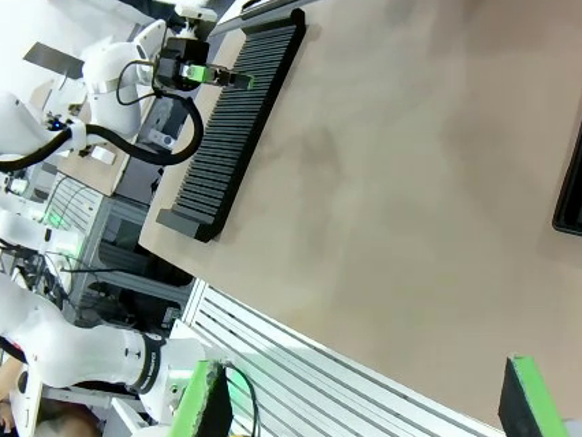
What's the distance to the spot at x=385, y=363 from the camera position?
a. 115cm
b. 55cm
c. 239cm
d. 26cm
b
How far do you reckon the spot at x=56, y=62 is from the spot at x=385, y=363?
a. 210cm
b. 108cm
a
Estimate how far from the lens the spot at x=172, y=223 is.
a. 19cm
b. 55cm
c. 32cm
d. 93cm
d
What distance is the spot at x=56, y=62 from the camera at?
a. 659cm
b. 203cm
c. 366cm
b
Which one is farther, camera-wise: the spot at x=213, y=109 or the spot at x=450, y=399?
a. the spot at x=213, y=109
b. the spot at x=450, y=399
a
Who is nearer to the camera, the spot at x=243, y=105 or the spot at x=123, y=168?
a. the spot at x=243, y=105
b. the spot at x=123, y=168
a
